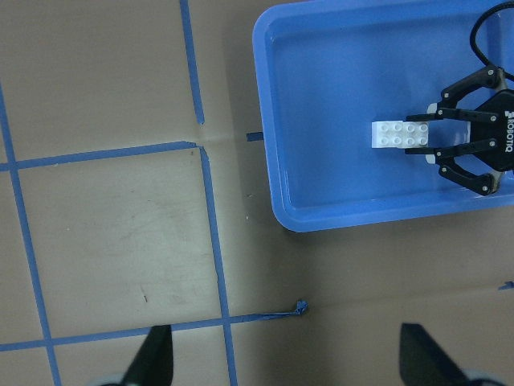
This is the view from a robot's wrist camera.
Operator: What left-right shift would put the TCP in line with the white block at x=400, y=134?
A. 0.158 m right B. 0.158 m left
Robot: A.
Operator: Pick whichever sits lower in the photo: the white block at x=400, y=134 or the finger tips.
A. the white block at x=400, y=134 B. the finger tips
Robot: B.
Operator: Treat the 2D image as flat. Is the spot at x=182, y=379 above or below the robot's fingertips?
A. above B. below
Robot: B.
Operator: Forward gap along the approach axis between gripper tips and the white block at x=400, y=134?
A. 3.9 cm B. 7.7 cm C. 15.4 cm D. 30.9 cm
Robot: D.
